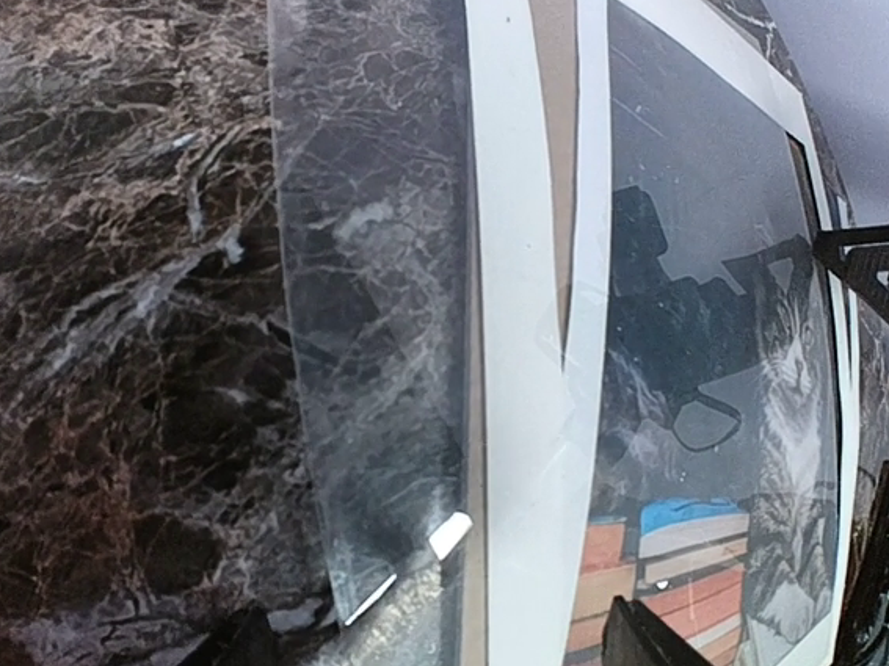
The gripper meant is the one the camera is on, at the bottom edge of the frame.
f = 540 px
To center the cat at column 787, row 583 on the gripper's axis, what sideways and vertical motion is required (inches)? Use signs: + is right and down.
(+7.1, +4.3)
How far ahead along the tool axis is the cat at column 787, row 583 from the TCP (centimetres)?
8.7
